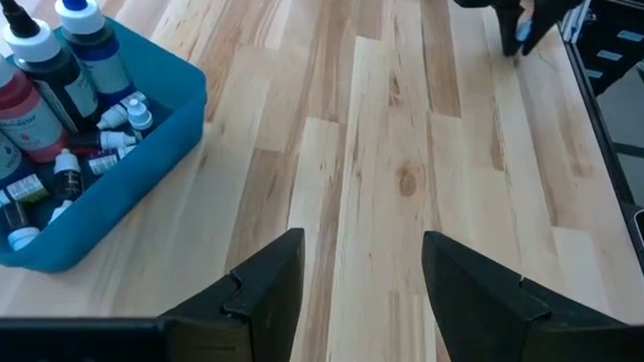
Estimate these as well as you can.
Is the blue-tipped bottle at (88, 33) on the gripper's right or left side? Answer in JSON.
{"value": "left"}
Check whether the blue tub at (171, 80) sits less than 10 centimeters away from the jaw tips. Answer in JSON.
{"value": false}
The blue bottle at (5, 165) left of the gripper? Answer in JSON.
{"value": true}
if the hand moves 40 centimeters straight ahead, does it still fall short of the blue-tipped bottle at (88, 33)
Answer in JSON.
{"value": false}
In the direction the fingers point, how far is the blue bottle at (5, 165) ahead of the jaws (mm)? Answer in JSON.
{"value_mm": 150}
